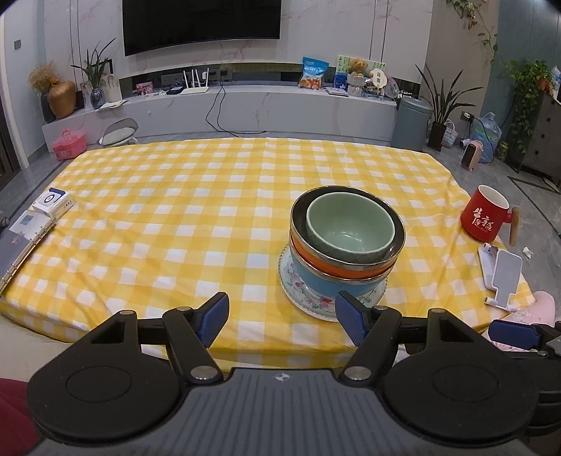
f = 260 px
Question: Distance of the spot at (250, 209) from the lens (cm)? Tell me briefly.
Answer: About 45.4cm from the camera.

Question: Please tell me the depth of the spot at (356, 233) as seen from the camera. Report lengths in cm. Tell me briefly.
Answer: It's roughly 29.7cm from the lens.

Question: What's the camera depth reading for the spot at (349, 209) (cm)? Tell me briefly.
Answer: About 30.1cm.

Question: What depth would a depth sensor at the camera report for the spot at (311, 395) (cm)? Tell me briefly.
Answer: About 5.2cm from the camera.

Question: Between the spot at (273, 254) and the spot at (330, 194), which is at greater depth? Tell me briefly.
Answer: That's the spot at (273, 254).

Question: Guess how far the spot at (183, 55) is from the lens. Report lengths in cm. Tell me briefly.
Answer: Close to 152.8cm.

